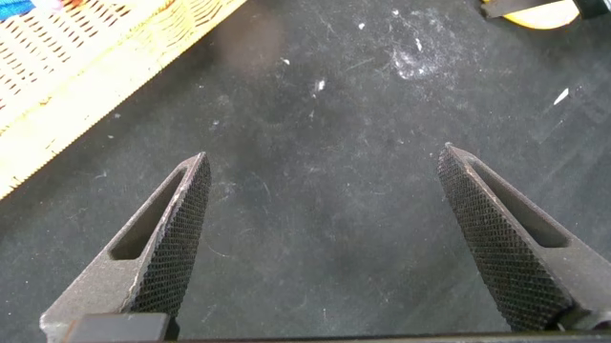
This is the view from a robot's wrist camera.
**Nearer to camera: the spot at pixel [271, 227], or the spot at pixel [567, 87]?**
The spot at pixel [271, 227]

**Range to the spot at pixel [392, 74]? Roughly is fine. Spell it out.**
Twenty-eight centimetres

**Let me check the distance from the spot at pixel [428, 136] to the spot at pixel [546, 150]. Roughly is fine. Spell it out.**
Twelve centimetres

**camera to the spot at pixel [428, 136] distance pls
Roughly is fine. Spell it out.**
Twenty-seven centimetres

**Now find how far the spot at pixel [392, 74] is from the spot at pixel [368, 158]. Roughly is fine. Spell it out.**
Eight centimetres

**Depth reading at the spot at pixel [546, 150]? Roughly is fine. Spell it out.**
Twenty-eight centimetres

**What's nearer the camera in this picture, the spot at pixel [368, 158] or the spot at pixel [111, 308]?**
The spot at pixel [111, 308]

